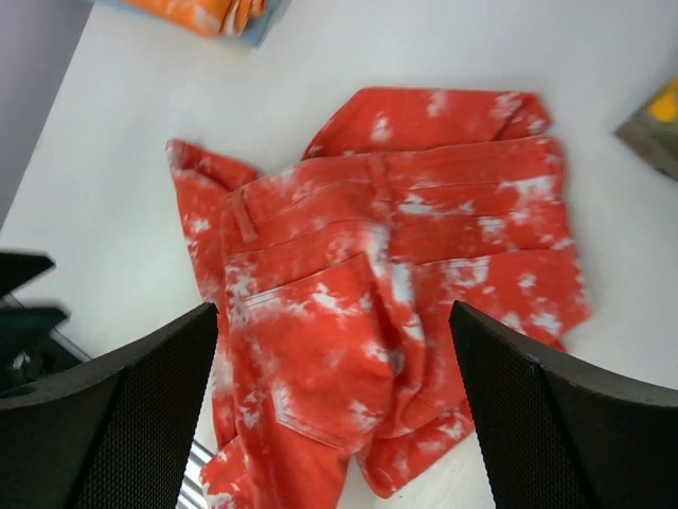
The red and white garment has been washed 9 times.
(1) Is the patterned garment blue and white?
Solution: No, the patterned garment is red and white.
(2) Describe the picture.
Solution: Two dark gripper fingers reach over a crumpled red and white garment on a pale surface, with other coloured items at the edges.
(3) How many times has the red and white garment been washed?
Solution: It has been washed 9 times.
(4) How far laterally do the gripper fingers have to travel to be aligned with the spot at (x=308, y=351)? No need to be exact.
Solution: 25 mm to the left.
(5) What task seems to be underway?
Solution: The gripper seems to be handling clothes on a table, perhaps to fold or sort them.
